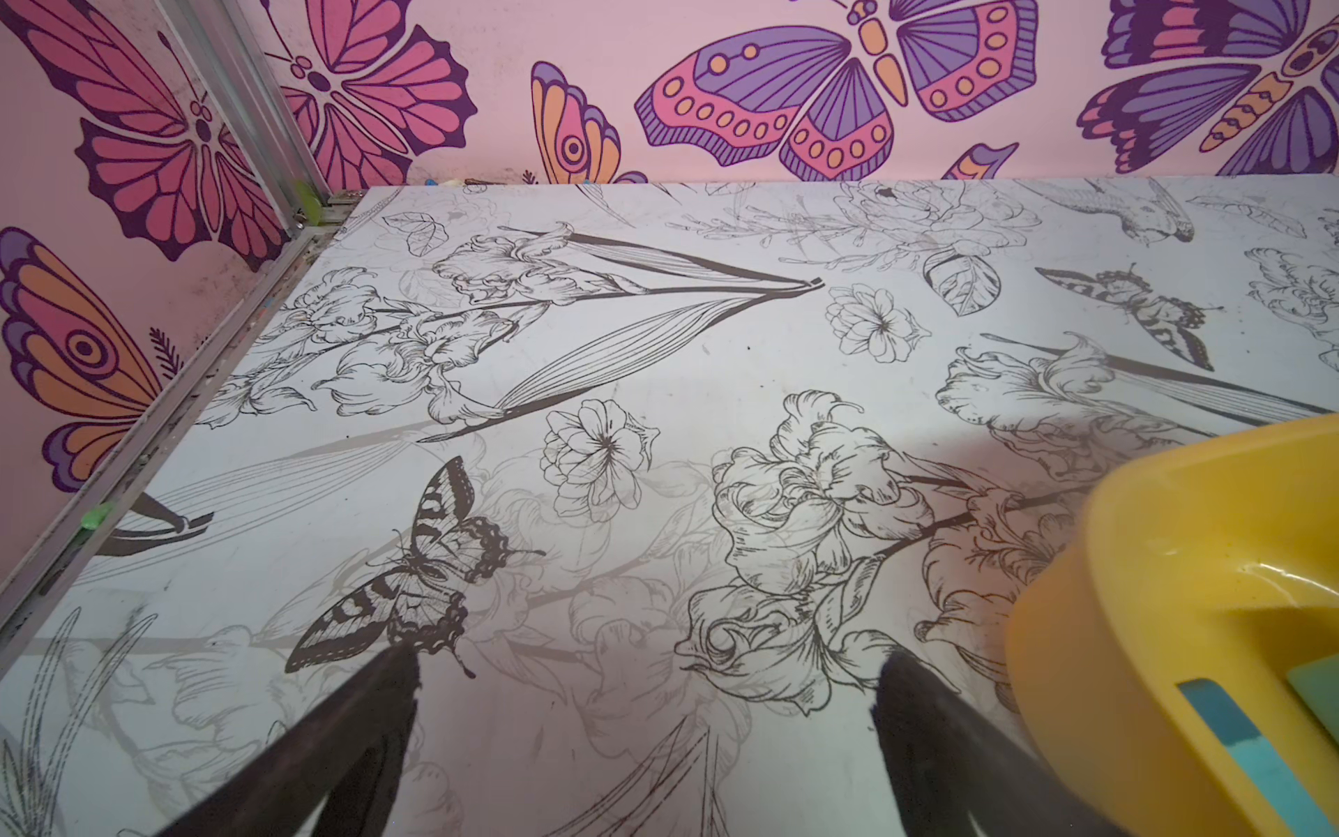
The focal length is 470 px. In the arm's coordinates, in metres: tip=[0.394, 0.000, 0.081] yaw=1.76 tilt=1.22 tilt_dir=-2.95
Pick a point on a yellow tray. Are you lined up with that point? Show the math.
Yellow tray: pixel (1192, 582)
Going straight down, the gripper lands at: (660, 753)
Gap right in the image ≈ 0.199 m
Gap up in the image ≈ 0.046 m
Image right, in the arm's axes = (cos(yaw), sin(yaw)) = (cos(1.76), sin(1.76)) = (-0.188, 0.982)
Image up, in the arm's axes = (-sin(yaw), cos(yaw)) = (-0.982, -0.188)
Move = gap right * image right + gap up * image up = 0.199 * (-0.188, 0.982) + 0.046 * (-0.982, -0.188) = (-0.083, 0.187) m
Goal = tip + move = (0.394, 0.000) + (-0.083, 0.187) = (0.311, 0.187) m
Distance to move = sqrt((-0.083)^2 + 0.187^2) = 0.205 m
Lined up (within 0.02 m)? 0.205 >= 0.02, so no
